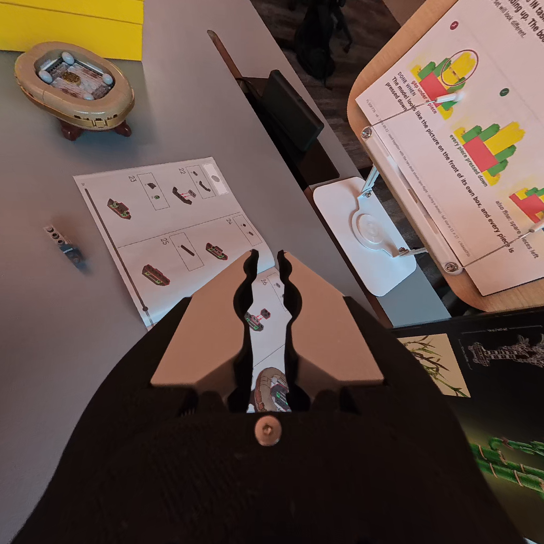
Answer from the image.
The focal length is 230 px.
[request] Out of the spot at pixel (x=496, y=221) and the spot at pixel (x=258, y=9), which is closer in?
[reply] The spot at pixel (x=496, y=221) is nearer.
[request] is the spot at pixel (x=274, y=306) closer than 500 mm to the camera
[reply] Yes
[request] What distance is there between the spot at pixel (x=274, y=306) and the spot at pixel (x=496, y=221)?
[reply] Looks like 263 mm.
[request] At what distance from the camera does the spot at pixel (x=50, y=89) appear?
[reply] About 229 mm from the camera.
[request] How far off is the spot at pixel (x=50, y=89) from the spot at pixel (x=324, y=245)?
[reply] Best guess: 374 mm.
